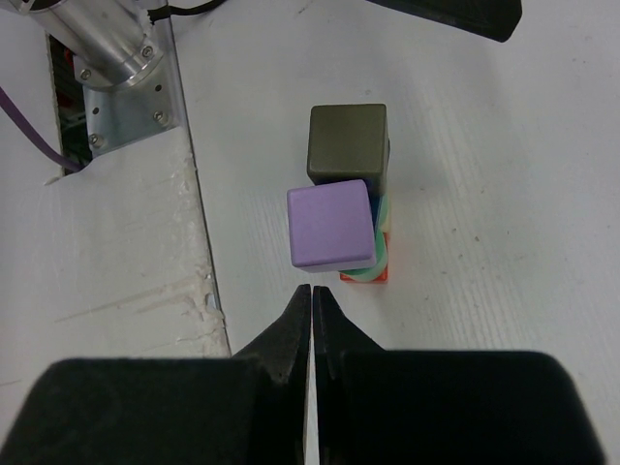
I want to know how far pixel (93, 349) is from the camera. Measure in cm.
29 cm
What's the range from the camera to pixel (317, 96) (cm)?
30 cm
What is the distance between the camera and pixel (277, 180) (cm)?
29 cm
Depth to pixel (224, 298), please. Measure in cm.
28 cm
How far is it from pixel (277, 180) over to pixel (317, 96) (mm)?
73 mm
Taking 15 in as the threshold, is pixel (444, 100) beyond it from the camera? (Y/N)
N
